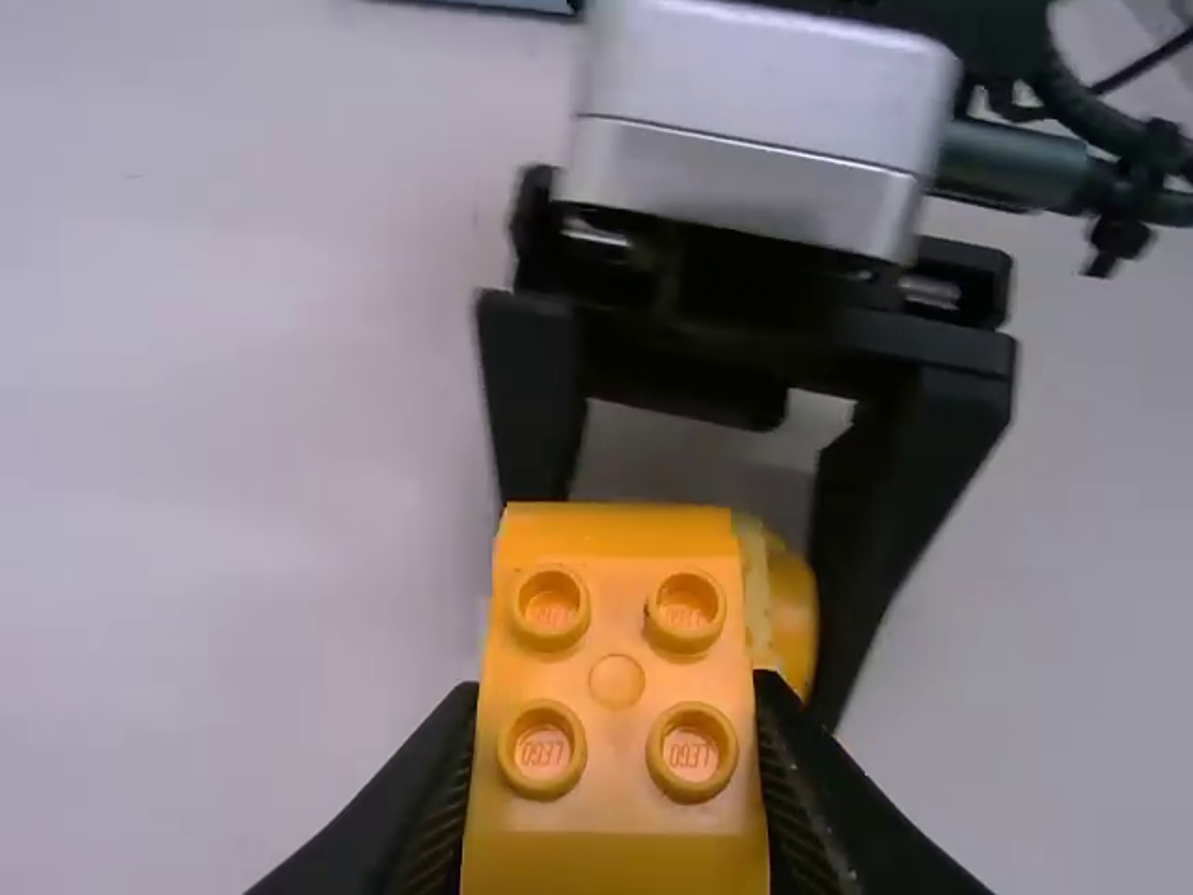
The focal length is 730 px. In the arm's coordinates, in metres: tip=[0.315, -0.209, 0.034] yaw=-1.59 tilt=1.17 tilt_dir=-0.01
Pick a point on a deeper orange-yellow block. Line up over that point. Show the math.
Deeper orange-yellow block: at (616, 823)
Going straight down, the gripper lands at: (616, 718)
Error right in the picture ~ 0.000 m
Error up in the picture ~ -0.014 m
Picture right, in the arm's axes = (cos(yaw), sin(yaw)) = (cos(-1.59), sin(-1.59)) = (-0.019, -1.000)
Picture up, in the arm's axes = (-sin(yaw), cos(yaw)) = (1.000, -0.019)
Move = error right * picture right + error up * picture up = 0.000 * (-0.019, -1.000) + (-0.014) * (1.000, -0.019) = (-0.014, 0.000) m
Target = tip + move = (0.315, -0.209) + (-0.014, 0.000) = (0.301, -0.209) m
Length of the move = sqrt((-0.014)**2 + 0.000**2) = 0.014 m
Lined up before the move (within 0.02 m)? 0.014 < 0.02, so yes
